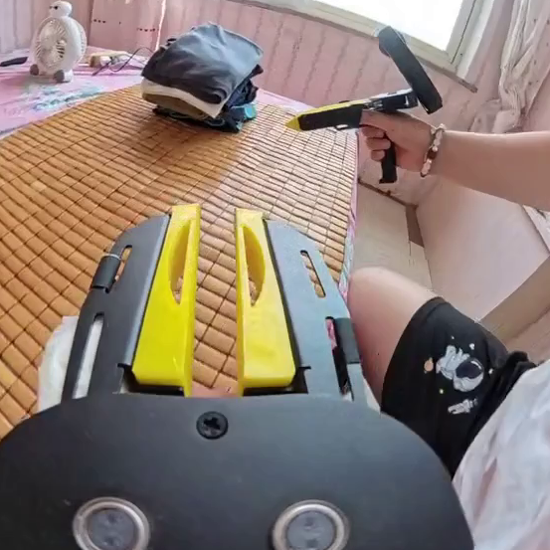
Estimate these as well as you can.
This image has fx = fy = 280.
The spot at <43, 276> lies at roughly 0.306 m from the camera.
Along the camera's viewing axis, the spot at <381, 292> is 0.448 m out.
Of the pair the spot at <259, 340> and the spot at <289, 69>, the one farther out is the spot at <289, 69>.
Looking through the camera, the spot at <322, 24> is about 1.129 m away.
The real-world distance between the spot at <289, 69> and the spot at <43, 276> is approximately 1.660 m.
Of the pair the spot at <330, 149> and the spot at <81, 9>, the one farther out is the spot at <81, 9>.
The estimated distance from the spot at <81, 9> to the spot at <259, 340> is 2.302 m.
